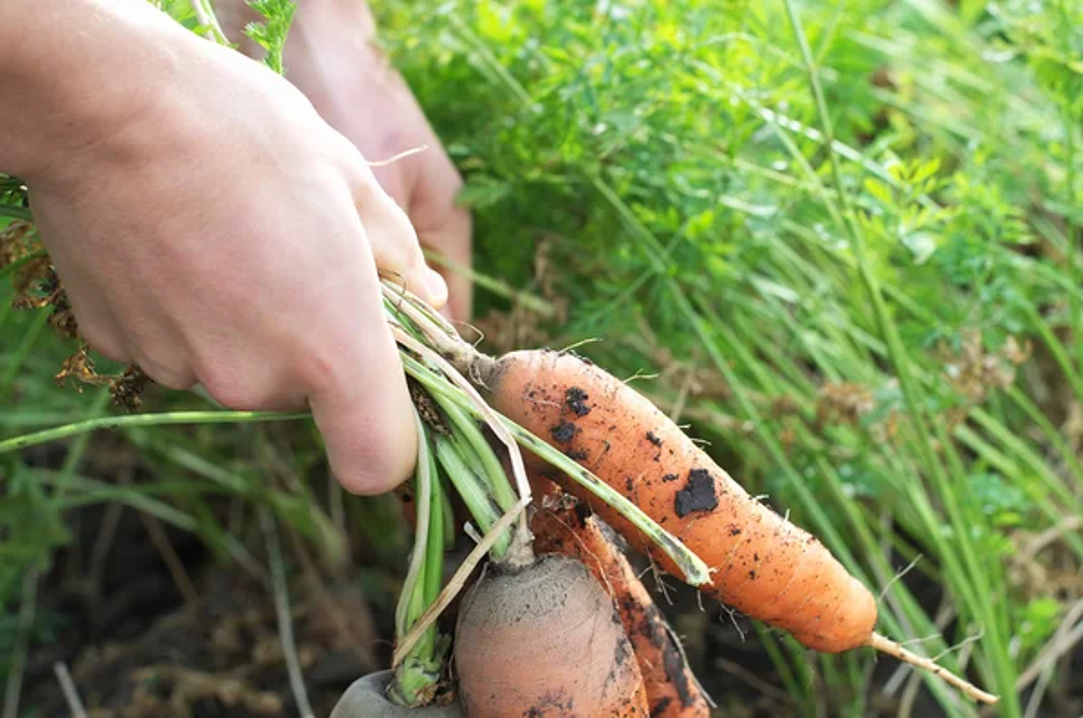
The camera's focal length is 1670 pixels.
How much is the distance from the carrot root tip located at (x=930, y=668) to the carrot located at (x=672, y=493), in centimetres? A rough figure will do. 9 centimetres
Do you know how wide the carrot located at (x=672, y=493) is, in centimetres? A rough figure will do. 3 centimetres
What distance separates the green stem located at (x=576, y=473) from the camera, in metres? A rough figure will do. 0.45 metres
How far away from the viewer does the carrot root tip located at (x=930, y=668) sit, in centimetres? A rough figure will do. 49 centimetres
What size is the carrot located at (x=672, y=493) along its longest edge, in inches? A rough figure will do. 9 inches
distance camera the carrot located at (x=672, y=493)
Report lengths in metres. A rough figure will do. 0.49 metres
